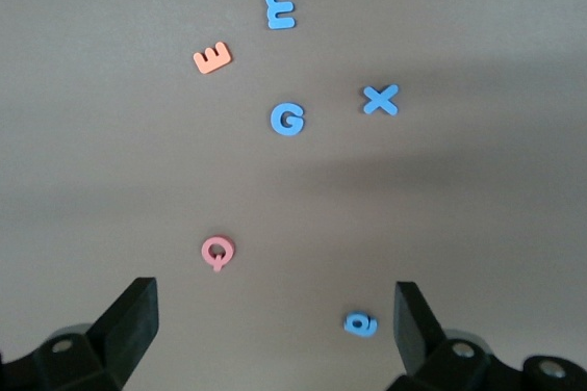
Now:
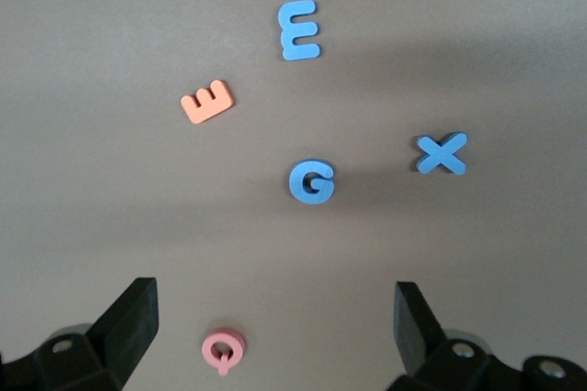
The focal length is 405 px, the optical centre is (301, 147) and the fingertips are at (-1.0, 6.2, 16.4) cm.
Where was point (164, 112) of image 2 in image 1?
[180, 65]
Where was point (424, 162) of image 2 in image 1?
[367, 105]
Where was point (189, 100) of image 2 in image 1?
[199, 56]
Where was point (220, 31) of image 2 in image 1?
[223, 7]
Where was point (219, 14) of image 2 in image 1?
out of view
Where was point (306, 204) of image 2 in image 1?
[283, 135]
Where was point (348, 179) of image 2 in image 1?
[313, 117]
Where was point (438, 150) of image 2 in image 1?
[378, 96]
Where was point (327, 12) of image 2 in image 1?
out of view
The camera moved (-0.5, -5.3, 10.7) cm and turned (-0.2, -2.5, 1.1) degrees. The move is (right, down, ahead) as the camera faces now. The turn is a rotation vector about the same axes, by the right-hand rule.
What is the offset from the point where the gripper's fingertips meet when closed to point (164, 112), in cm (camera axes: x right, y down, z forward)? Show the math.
Match in image 1: (180, 65)
Lens distortion: small
Corrected for the turn = (180, 65) rotated by (0.2, 2.5, -1.1) degrees = (197, 67)
Parallax in y = 67 - 112 = -45 px
Pixels from centre = 67 - 147 = -80 px
Depth = (focal length * move down - pixels from centre * move ahead) / parallax = (405 * (-5.3) - (-80) * 10.7) / (-45) = (-2146.5 - (-856)) / (-45) = -1290.5 / (-45) = 28.7 cm
Right of the camera = (x - centre x) * depth / focal length = (164 - 301) * 28.7 / 405 = -9.7 cm
Down from the camera = (y - centre y) * depth / focal length = (112 - 147) * 28.7 / 405 = -2.5 cm
Offset = (right, down, depth) - fingertips = (-9.7, -2.5, 28.7) - (-1.0, 6.2, 16.4) = (-8.7, -8.7, 12.3) cm
Between the fingers? no
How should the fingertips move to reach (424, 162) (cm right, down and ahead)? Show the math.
Match in image 1: (367, 105)
Lens distortion: small
Corrected for the turn = (367, 105) rotated by (0.2, 2.5, -1.1) degrees = (384, 102)
Parallax in y = 102 - 162 = -60 px
Pixels from centre = 102 - 147 = -45 px
Depth = (focal length * move down - pixels from centre * move ahead) / parallax = (405 * (-5.3) - (-45) * 10.7) / (-60) = (-2146.5 - (-481.5)) / (-60) = -1665 / (-60) = 27.8 cm
Right of the camera = (x - centre x) * depth / focal length = (424 - 301) * 27.8 / 405 = 8.4 cm
Down from the camera = (y - centre y) * depth / focal length = (162 - 147) * 27.8 / 405 = 1.0 cm
Offset = (right, down, depth) - fingertips = (8.4, 1.0, 27.8) - (-1.0, 6.2, 16.4) = (9.4, -5.2, 11.4) cm
Between the fingers? no
